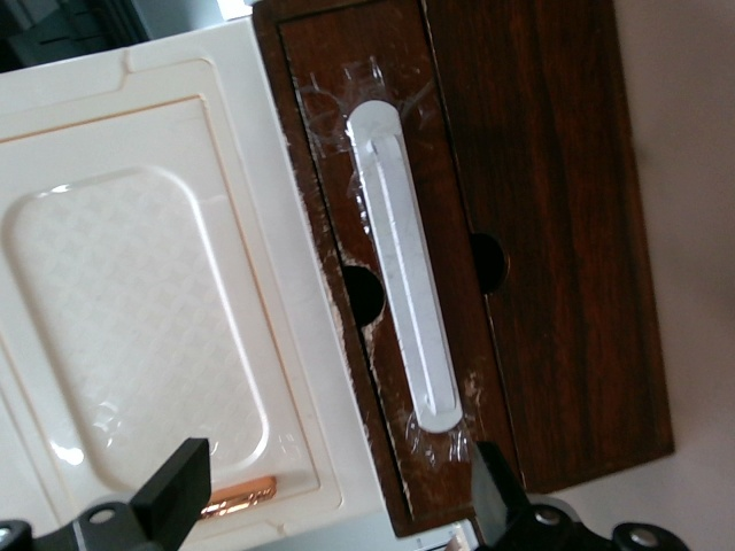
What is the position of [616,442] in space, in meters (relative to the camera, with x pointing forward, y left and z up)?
(0.322, -0.178, -0.117)

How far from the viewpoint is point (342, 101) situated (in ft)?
0.847

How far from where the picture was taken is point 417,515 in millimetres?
312

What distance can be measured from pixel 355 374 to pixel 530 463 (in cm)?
14.3

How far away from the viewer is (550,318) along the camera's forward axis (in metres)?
0.295

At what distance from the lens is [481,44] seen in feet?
0.859

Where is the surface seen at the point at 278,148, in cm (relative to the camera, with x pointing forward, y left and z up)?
(26.6, 5.5, 8.0)

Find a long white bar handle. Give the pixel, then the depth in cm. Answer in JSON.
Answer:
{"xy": [402, 264], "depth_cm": 25.2}

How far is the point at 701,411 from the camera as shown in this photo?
0.286 metres

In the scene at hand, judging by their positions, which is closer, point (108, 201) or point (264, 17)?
point (264, 17)

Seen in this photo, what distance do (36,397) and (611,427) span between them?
38.8 centimetres

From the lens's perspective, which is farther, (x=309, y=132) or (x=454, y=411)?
(x=454, y=411)

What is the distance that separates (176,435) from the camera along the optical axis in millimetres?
296

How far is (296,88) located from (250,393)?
0.193 meters

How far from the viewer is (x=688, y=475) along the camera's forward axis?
0.316 metres

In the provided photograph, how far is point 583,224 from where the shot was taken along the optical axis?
0.943ft
